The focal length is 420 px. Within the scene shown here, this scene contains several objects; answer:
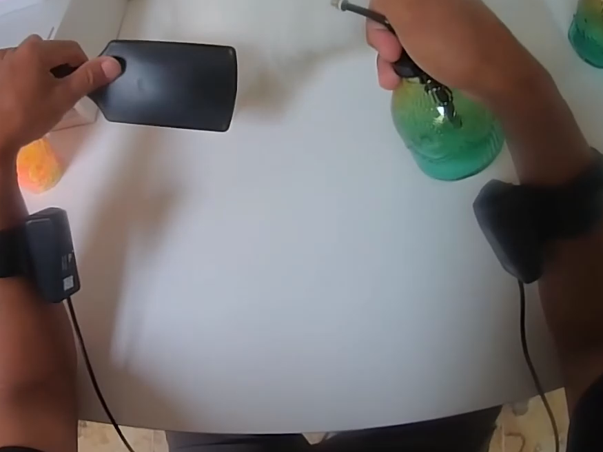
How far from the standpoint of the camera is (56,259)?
273 mm

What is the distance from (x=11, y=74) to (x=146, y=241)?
205 millimetres

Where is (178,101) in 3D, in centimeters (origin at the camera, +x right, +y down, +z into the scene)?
(-9.9, -10.2, 32.6)

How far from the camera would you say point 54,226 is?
26.8 cm

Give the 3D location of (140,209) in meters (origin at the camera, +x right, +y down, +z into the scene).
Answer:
(-0.162, -0.015, 0.404)

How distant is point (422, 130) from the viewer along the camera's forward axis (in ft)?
0.908

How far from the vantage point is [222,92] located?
1.079 feet

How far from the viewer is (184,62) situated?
31.5 cm

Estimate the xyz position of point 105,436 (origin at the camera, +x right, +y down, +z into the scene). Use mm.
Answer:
(-513, 611, 989)

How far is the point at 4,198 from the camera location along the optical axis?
0.837ft

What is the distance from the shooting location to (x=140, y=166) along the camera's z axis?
1.388 ft

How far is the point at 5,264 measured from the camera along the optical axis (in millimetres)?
259

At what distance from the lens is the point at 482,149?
27.6 centimetres
